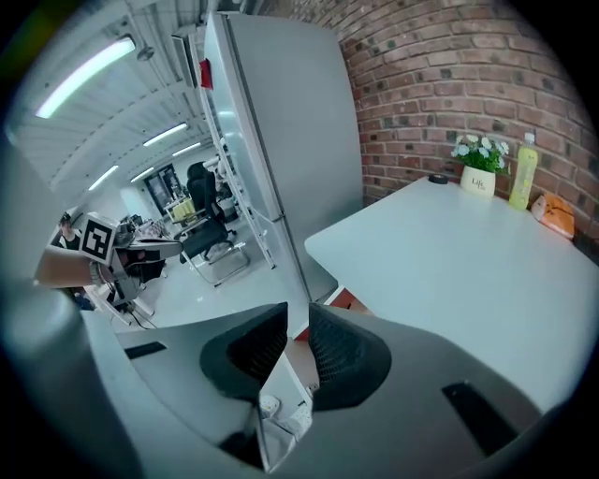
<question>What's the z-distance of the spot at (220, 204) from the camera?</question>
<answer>2.73 meters</answer>
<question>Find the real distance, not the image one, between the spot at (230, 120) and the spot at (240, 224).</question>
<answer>2.26 meters</answer>
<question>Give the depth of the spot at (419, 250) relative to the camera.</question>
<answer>0.18 meters</answer>
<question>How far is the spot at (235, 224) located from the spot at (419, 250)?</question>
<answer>2.75 meters</answer>
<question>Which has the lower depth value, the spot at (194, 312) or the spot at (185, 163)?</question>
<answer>the spot at (194, 312)</answer>
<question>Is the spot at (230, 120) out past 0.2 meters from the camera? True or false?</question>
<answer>true</answer>
